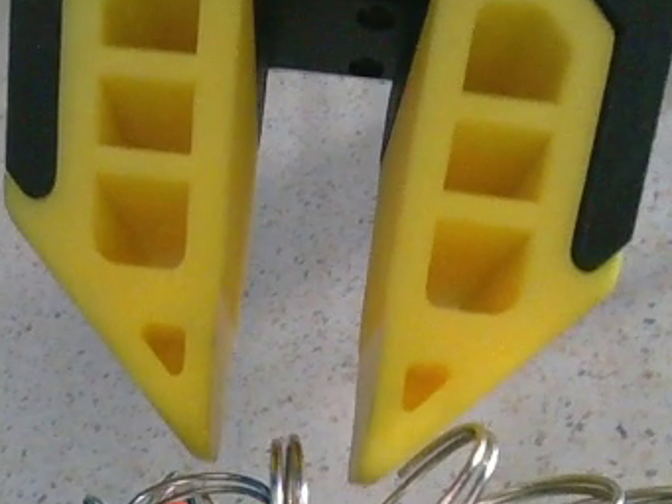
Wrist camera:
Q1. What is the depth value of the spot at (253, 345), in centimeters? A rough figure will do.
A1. ~35 centimeters

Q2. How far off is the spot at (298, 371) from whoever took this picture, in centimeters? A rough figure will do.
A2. ~33 centimeters

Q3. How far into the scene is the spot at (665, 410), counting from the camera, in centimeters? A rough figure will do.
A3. ~28 centimeters

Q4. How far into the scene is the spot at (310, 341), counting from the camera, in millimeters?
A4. ~341 millimeters

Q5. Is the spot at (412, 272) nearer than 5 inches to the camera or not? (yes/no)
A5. yes

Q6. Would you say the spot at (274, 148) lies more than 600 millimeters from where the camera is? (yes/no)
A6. no

